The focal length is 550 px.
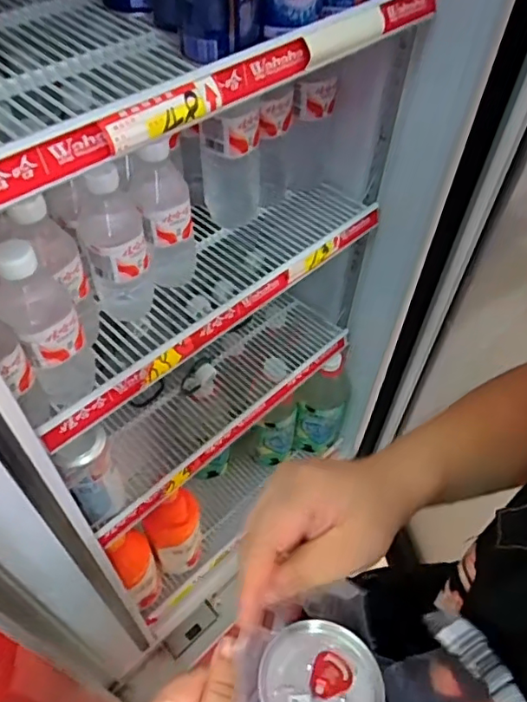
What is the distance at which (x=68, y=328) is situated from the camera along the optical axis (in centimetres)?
47.1

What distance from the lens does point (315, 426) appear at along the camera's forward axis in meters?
1.007

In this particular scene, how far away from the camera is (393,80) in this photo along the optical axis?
60.9 cm

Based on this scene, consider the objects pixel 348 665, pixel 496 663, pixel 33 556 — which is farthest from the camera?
pixel 33 556

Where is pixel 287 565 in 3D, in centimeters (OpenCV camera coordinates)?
(1.2, 10.8, 27.7)

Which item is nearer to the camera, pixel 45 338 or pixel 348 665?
pixel 348 665

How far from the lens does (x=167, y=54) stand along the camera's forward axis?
1.470ft

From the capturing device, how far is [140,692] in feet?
3.024

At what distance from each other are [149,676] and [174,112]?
920 mm

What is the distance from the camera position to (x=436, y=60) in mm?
603

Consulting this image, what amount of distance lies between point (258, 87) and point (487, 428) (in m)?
0.304

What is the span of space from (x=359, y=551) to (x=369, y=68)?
0.526 meters

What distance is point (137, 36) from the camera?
0.474 meters

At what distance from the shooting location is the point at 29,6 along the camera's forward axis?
51.0cm

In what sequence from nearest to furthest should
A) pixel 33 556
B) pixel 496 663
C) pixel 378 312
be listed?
pixel 496 663, pixel 33 556, pixel 378 312

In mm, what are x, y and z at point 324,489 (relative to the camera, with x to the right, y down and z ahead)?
(32, 71, 284)

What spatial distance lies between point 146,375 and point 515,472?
34.6 cm

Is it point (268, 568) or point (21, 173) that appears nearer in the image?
point (268, 568)

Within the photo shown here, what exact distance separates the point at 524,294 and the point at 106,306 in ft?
3.369

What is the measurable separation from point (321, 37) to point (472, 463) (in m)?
0.345

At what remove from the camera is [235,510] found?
103.5cm

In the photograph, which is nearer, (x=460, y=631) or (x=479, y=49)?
(x=460, y=631)

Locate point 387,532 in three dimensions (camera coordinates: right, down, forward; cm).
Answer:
(6.6, 9.7, 29.2)
